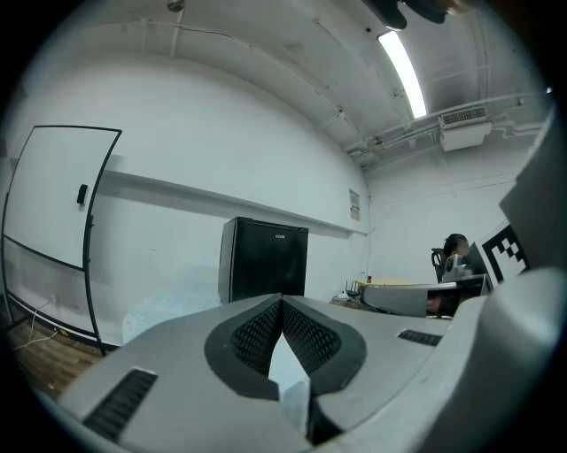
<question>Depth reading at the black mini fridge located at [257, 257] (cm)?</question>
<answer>I'd estimate 56.5 centimetres.</answer>
